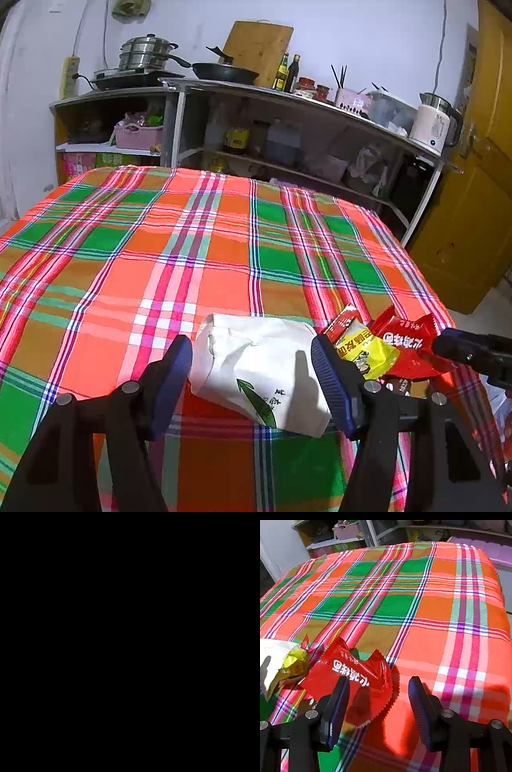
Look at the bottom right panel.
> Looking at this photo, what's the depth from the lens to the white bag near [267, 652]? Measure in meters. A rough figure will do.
0.18 m
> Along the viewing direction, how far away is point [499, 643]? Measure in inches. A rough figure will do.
6 in
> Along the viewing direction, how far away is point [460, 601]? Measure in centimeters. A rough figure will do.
19 cm
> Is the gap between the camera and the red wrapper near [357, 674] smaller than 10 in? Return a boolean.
true
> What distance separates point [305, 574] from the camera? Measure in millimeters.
402 mm
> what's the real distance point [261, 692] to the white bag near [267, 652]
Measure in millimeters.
57 mm
